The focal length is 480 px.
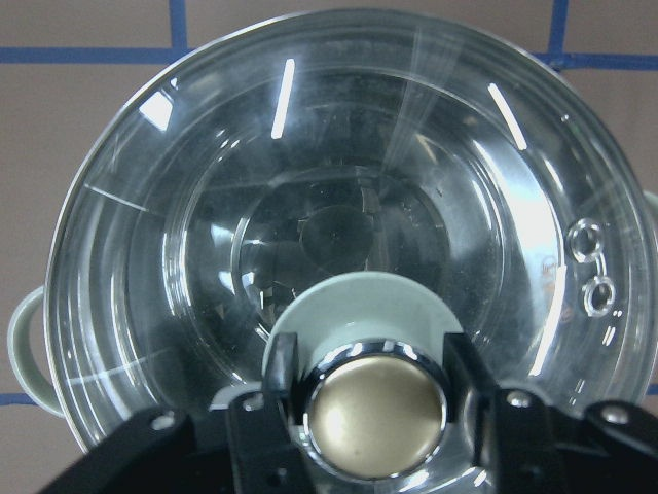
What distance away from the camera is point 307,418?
0.442 feet

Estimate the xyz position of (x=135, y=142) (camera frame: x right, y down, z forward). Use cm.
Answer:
(-7.6, -3.9, 18.1)

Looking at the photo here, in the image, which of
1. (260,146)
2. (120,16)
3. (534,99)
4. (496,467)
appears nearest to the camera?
(496,467)

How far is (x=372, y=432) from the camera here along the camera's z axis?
0.134m

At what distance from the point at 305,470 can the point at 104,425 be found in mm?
150

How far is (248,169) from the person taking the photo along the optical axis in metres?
0.207

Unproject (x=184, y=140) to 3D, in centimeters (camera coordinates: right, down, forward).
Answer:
(-6.1, -4.2, 19.1)

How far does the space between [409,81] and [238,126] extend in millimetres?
71

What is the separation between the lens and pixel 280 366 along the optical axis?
131 mm

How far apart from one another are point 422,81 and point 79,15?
0.774 ft

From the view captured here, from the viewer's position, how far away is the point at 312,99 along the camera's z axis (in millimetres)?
195

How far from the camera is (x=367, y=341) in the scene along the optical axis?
0.450 ft

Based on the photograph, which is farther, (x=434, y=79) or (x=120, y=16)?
(x=120, y=16)

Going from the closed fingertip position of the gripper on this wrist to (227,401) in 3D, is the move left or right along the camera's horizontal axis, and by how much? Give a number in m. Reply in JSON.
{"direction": "left", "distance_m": 0.037}

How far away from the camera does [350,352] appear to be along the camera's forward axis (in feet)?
0.441

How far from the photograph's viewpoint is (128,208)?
19.1 cm

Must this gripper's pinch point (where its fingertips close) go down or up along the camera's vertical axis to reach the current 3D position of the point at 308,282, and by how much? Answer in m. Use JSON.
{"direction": "up", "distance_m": 0.021}

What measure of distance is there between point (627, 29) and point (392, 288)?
27.7 centimetres

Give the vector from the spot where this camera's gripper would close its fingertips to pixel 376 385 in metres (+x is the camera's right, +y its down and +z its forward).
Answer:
(-0.001, 0.000, -0.026)

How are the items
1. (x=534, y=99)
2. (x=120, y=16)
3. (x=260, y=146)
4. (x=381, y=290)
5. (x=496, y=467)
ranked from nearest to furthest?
(x=496, y=467) → (x=381, y=290) → (x=534, y=99) → (x=260, y=146) → (x=120, y=16)

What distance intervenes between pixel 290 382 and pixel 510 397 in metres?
0.055

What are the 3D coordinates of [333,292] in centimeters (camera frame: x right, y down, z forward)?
(-0.1, 1.5, 15.7)

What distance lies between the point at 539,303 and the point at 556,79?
93 mm

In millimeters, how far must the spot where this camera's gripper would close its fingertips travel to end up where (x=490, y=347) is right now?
86

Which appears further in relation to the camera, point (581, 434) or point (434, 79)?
point (434, 79)

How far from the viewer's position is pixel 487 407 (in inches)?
4.47

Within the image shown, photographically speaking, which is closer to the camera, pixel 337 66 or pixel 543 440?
pixel 543 440
